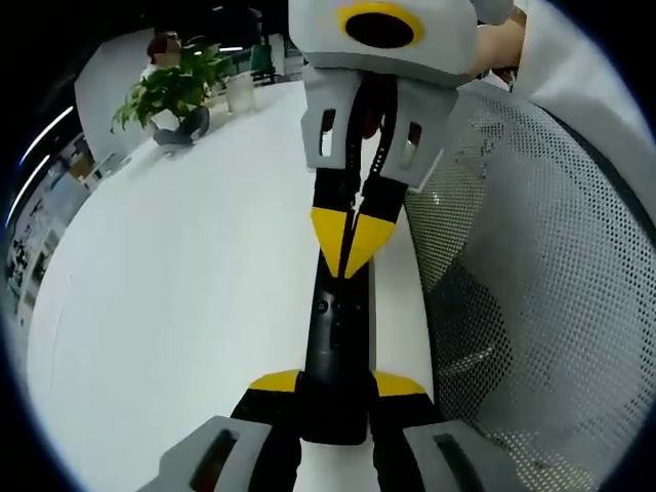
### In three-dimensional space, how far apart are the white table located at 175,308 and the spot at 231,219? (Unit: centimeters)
11 cm

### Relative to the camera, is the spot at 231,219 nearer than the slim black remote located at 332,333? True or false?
false

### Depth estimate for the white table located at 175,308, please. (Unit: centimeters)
The white table located at 175,308 sits about 15 cm away.

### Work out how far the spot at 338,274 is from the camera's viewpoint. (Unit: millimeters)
The depth is 157 mm.

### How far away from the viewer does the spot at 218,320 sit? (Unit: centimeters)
15 cm, roughly.

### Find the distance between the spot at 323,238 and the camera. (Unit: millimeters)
Approximately 138 mm.

